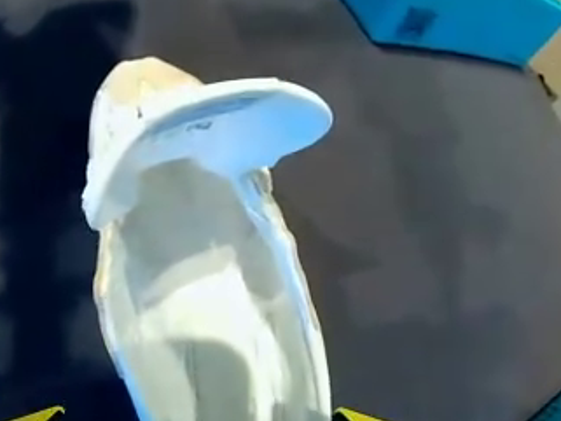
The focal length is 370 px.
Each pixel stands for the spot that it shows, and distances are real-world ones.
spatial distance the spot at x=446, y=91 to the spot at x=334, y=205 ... 21.9 centimeters.
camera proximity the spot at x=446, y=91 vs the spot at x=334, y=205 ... The spot at x=334, y=205.
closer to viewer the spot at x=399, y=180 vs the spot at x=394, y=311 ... The spot at x=394, y=311.
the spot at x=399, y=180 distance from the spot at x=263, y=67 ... 15.2 centimeters.
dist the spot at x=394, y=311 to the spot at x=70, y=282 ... 23.2 centimeters.
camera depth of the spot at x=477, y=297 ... 28.4 centimeters.
